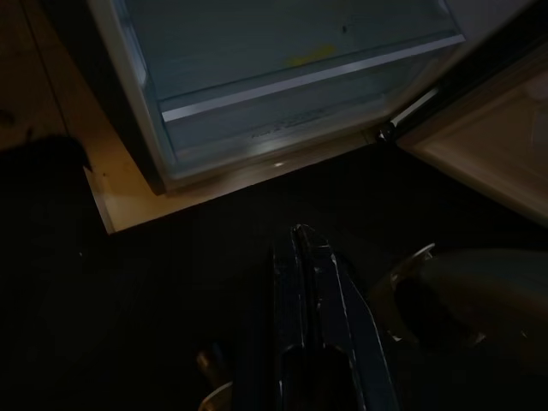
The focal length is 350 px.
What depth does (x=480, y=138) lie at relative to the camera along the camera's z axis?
1.580 ft

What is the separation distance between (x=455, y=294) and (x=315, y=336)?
29.1 centimetres

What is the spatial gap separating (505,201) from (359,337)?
0.59m

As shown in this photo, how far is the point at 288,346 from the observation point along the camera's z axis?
0.213ft

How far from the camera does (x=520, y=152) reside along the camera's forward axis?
47.1 centimetres

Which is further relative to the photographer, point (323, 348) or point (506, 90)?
point (506, 90)

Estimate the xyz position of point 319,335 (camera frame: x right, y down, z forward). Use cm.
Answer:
(0.8, 2.5, 6.6)

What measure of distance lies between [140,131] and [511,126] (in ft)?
1.46

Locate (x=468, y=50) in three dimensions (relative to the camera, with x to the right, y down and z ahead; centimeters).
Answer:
(22.8, -18.4, 41.2)

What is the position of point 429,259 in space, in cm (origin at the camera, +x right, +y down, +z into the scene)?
(14.7, 5.3, 33.5)

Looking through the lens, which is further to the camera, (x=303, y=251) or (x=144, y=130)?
(x=144, y=130)

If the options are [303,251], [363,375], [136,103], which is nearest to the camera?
[363,375]

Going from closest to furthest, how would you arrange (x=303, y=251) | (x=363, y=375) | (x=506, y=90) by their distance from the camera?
(x=363, y=375) → (x=303, y=251) → (x=506, y=90)

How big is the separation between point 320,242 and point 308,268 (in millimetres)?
11

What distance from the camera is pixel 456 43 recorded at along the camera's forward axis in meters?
0.40

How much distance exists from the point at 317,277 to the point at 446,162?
0.53 metres

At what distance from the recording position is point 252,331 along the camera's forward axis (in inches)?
2.69

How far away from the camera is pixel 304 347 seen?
66 millimetres

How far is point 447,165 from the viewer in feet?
1.77

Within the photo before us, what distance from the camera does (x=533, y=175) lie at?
0.49 meters

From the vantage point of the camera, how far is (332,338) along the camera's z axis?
0.07m

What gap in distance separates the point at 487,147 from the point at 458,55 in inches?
5.62

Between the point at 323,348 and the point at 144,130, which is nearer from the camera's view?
the point at 323,348
